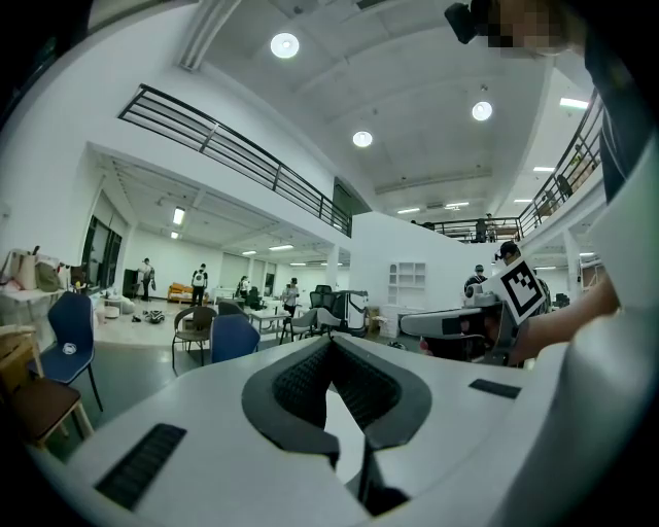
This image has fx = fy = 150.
What's the distance from my viewpoint to the spot at pixel x=250, y=155?
(a) 5.05m
(b) 1.60m
(c) 2.84m
Answer: c
dist the spot at pixel x=368, y=130 to the spot at pixel x=250, y=155?
(a) 9.57m
(b) 4.51m
Answer: b
If I'm looking through this camera, how far away is the spot at pixel x=249, y=151?
(a) 0.51m
(b) 0.90m
(c) 1.57m
(d) 2.73m
Answer: d
The spot at pixel x=355, y=137: less than 8m from camera?
(a) No
(b) Yes
Answer: b
Find the distance between the spot at pixel x=310, y=232 and the camera.
(a) 4.12m
(b) 6.06m
(c) 1.91m
(d) 2.81m
Answer: a
